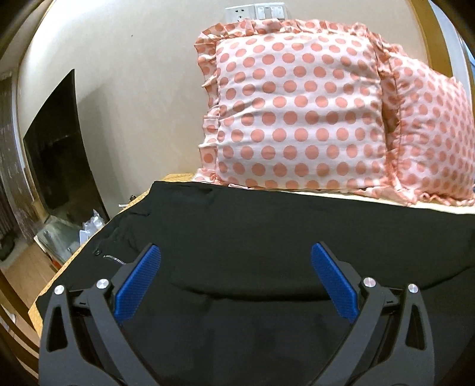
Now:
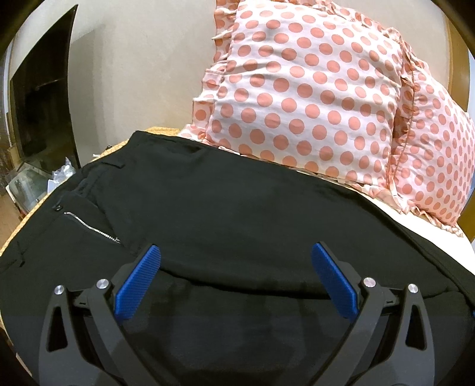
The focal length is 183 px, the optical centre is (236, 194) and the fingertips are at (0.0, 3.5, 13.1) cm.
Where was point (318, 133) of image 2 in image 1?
[311, 153]
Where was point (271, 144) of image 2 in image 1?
[272, 174]
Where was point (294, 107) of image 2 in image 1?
[285, 136]
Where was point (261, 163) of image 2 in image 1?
[266, 192]
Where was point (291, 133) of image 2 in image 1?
[287, 159]
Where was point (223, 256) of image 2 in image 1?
[231, 274]
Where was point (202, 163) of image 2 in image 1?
[215, 201]
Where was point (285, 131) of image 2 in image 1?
[281, 159]
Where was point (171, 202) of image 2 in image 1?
[191, 237]
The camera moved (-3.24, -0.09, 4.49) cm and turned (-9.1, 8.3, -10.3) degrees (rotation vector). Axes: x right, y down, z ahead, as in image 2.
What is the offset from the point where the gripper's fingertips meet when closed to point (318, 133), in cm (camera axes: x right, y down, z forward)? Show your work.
In image 1: (311, 153)
Lens distortion: too large to triangulate
Estimated depth ~ 29.7 cm
Right of the camera ~ 14.9 cm
Down from the camera ~ -11.0 cm
Offset = (right, down, depth) - fingertips = (14.9, -11.0, 29.7) - (0.0, 3.5, 13.1) = (14.9, -14.5, 16.6) cm
Between the fingers? no
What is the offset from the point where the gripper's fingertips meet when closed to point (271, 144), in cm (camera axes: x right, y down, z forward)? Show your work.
In image 1: (272, 174)
Lens distortion: small
Corrected for the turn = (272, 174) rotated by (9.1, -8.3, 10.3) degrees = (251, 149)
Shift in x = 251 - 271 = -20 px
Pixels from centre = 251 - 236 = 15 px
Depth = (focal length * move right - pixels from centre * move ahead) / shift = (183 * (-3.24) - 15 * 4.49) / (-20) = (-592.92 - 67.35) / (-20) = -660.27 / (-20) = 33.0 cm
Right of the camera ~ 6.5 cm
Down from the camera ~ -9.2 cm
Offset = (right, down, depth) - fingertips = (6.5, -9.2, 33.0) - (0.0, 3.5, 13.1) = (6.5, -12.7, 19.9) cm
Between the fingers? no
